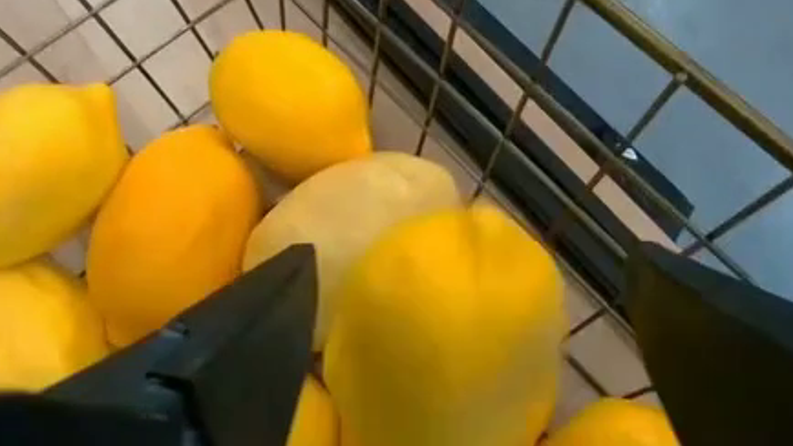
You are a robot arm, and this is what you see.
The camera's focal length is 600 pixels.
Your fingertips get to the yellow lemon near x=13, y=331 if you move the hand 5.2 in to the left, 2.1 in down and 2.2 in forward.
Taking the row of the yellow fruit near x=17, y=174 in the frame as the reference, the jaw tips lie below it.
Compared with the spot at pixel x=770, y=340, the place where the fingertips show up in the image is higher.
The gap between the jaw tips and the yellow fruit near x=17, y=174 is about 5.8 in.
